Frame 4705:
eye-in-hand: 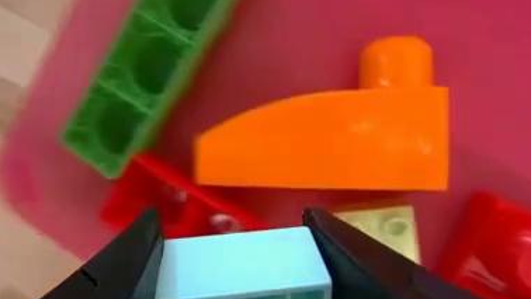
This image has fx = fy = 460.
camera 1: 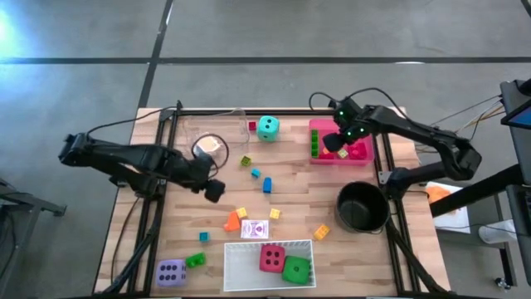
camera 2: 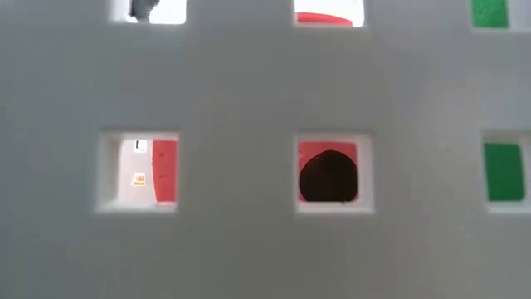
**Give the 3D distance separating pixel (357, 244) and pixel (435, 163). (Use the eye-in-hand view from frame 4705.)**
0.101 meters.

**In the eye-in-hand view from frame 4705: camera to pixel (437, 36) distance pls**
0.208 meters.

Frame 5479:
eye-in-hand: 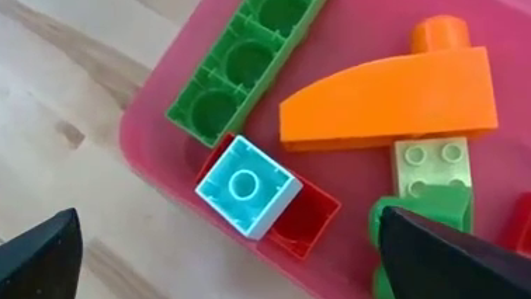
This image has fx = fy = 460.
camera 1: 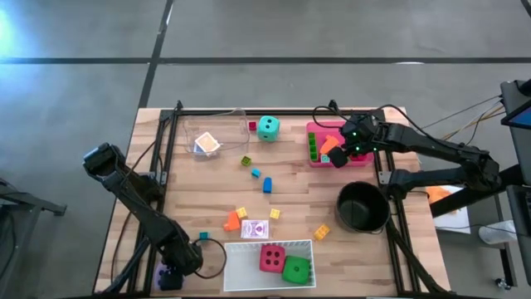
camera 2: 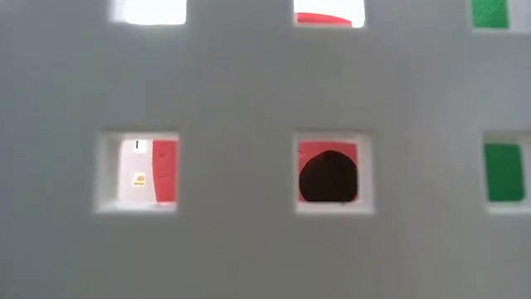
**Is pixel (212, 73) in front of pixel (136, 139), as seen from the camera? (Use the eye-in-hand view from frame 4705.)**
No.

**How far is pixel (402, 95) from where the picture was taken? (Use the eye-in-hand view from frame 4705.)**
0.176 meters.

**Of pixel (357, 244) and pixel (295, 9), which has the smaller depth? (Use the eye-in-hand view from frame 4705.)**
Pixel (357, 244).

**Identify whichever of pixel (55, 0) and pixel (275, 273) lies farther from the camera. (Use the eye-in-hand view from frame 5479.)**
Pixel (55, 0).

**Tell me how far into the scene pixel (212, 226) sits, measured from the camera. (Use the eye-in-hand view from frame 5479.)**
0.254 meters.

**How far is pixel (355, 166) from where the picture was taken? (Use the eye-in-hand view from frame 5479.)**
0.252 meters.

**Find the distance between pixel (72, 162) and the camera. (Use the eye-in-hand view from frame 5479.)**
0.268 meters.

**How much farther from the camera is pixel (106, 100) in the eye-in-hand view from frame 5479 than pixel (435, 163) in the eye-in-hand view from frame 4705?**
0.096 meters.

